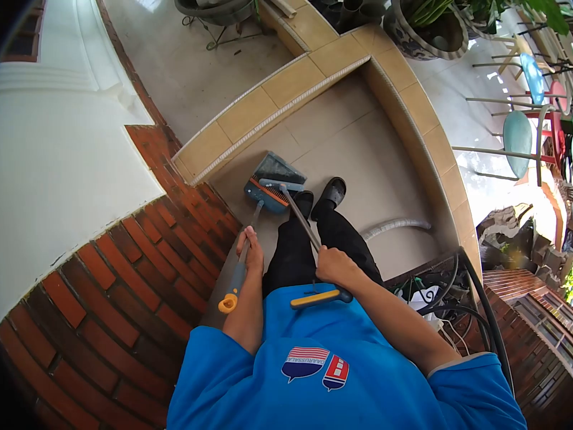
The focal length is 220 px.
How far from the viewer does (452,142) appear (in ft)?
3.52

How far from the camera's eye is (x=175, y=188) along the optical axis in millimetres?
867

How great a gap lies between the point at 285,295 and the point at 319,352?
0.805ft

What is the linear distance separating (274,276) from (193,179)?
65.6 centimetres

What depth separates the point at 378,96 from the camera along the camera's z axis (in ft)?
3.08

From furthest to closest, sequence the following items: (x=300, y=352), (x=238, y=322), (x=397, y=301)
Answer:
(x=238, y=322)
(x=397, y=301)
(x=300, y=352)

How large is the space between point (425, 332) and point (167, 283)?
2.065ft

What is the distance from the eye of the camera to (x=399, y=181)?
1128 millimetres

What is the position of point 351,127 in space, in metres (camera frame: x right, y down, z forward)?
(0.330, -0.454, 1.039)

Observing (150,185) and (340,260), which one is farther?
(150,185)

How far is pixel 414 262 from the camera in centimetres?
127.1

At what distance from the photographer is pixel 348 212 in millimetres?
1160

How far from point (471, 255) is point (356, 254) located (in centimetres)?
113.5

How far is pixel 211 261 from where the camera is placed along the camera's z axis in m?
0.78

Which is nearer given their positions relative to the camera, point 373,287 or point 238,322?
point 373,287

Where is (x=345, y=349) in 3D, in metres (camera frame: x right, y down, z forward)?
(0.084, 0.202, 0.277)

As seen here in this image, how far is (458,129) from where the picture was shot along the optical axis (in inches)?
40.09

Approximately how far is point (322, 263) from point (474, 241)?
50.50 inches

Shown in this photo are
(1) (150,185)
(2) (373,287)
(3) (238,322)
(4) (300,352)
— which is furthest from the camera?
(1) (150,185)

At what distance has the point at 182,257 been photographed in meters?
0.67

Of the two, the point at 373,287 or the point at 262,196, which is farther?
the point at 262,196

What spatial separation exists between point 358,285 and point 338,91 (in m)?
0.97

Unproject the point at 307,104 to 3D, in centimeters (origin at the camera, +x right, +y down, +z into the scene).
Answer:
(10.1, -56.3, 102.2)
